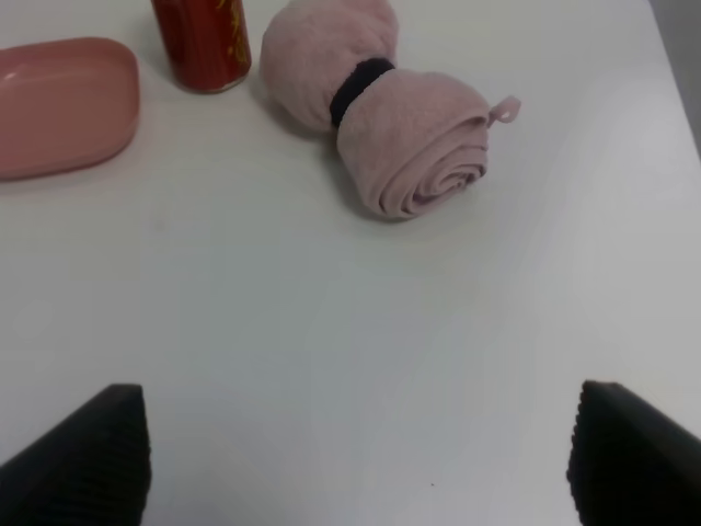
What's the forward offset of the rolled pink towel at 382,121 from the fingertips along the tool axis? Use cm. About 30.0 centimetres.
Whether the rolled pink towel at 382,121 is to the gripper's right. Yes.
